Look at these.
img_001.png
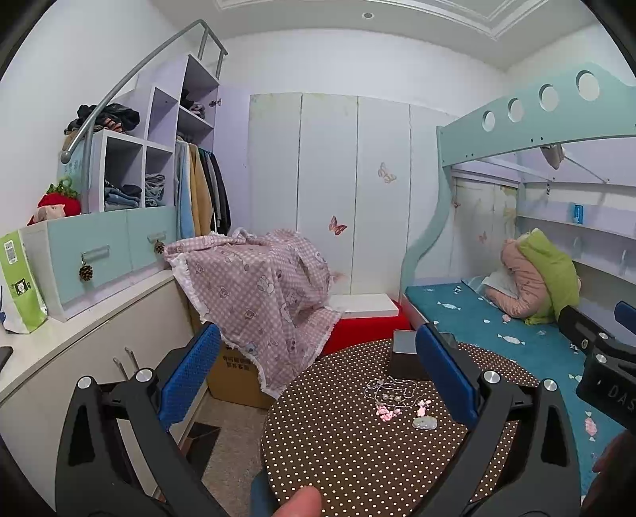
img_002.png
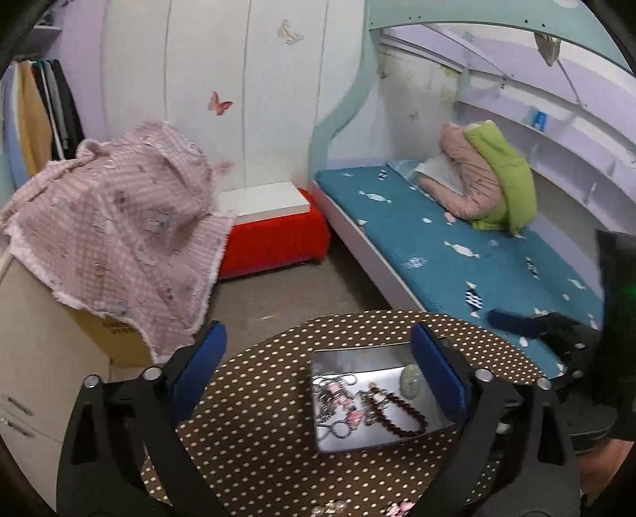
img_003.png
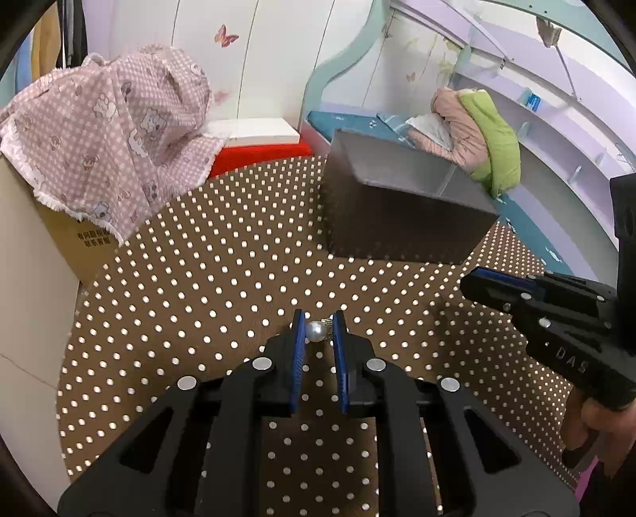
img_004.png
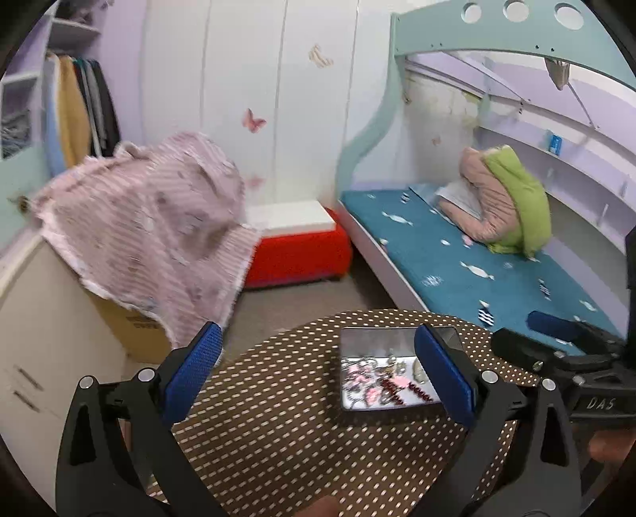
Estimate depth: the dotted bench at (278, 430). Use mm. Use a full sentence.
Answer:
Seen from the camera, the dotted bench at (278, 430) lies at a depth of 210mm.
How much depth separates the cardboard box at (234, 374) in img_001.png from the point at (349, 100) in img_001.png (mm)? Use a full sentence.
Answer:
Compared with the cardboard box at (234, 374) in img_001.png, the point at (349, 100) in img_001.png is farther from the lens by 402mm.
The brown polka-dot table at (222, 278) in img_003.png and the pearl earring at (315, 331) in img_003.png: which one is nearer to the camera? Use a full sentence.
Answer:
Depth-wise, of the brown polka-dot table at (222, 278) in img_003.png and the pearl earring at (315, 331) in img_003.png, the nearer is the pearl earring.
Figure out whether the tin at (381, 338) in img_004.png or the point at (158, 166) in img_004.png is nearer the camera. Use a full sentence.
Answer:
Comparing the point at (158, 166) in img_004.png and the tin at (381, 338) in img_004.png, the smaller distance from the camera belongs to the tin at (381, 338) in img_004.png.
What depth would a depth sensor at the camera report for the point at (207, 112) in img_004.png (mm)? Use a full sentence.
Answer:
The distance between the lens and the point at (207, 112) in img_004.png is 1005mm.
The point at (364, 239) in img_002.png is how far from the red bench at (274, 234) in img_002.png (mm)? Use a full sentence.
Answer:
The distance from the red bench at (274, 234) in img_002.png to the point at (364, 239) in img_002.png is 436mm.
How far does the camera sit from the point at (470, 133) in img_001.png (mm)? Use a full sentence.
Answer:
From the lens, the point at (470, 133) in img_001.png is about 1119mm away.
